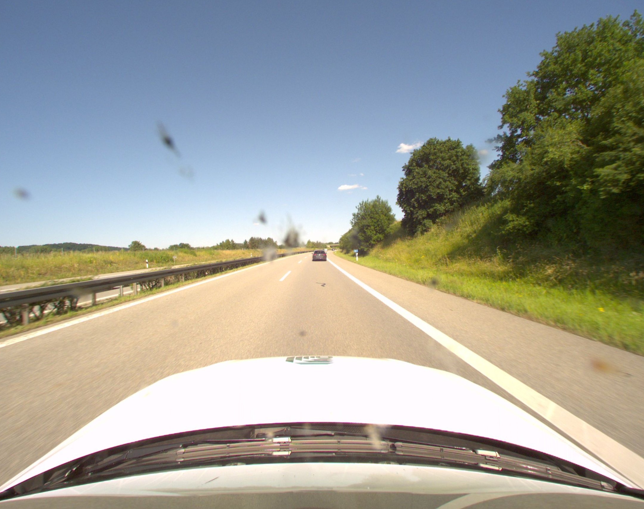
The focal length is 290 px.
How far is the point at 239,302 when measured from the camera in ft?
26.7

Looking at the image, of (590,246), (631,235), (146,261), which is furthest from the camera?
(146,261)

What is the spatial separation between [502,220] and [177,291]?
15632 millimetres

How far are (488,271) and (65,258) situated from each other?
127 ft

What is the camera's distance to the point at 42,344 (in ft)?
15.0

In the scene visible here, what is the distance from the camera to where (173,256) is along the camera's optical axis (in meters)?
48.2

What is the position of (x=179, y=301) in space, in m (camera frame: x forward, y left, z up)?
(8.32, 4.26, -1.38)

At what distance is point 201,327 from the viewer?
5543 mm

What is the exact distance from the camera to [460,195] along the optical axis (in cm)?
2858

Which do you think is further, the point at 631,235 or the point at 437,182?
the point at 437,182

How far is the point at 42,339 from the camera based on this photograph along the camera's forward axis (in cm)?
473

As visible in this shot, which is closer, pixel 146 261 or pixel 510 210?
pixel 510 210

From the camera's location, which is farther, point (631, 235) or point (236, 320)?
point (631, 235)

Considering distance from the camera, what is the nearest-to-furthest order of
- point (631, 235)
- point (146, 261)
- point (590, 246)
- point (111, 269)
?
point (631, 235) → point (590, 246) → point (111, 269) → point (146, 261)

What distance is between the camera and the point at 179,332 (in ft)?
17.0

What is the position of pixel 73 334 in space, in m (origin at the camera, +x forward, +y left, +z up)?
(5.12, 4.65, -1.47)

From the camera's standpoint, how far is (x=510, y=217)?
13249 mm

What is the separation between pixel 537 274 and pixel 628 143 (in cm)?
470

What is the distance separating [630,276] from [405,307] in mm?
6140

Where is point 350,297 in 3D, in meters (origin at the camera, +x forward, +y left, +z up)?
(8.93, -0.84, -1.30)

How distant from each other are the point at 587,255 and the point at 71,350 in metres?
14.6

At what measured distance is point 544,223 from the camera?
13451 millimetres

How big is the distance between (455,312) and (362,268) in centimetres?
1470
